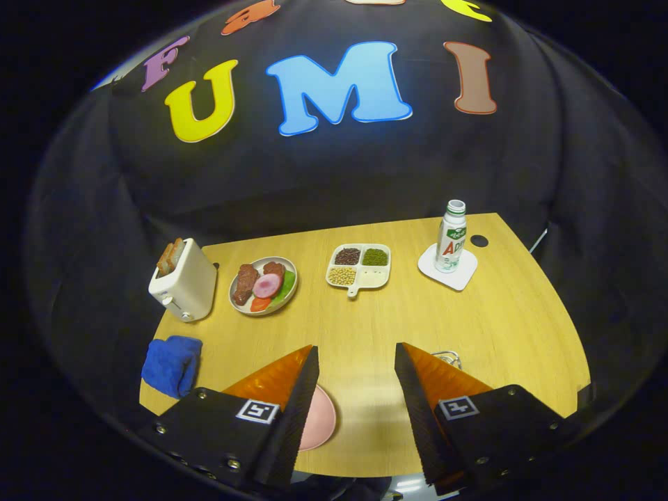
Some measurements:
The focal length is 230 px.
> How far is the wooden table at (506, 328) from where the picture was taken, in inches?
About 13.4 inches from the camera.
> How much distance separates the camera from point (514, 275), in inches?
It's about 17.2 inches away.
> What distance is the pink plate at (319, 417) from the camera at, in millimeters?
Somewhere near 278 millimeters.
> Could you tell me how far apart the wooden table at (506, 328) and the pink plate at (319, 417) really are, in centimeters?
Estimated: 40.8 centimeters.
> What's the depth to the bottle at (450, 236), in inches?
Estimated at 16.9 inches.
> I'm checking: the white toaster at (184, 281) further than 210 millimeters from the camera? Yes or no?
yes
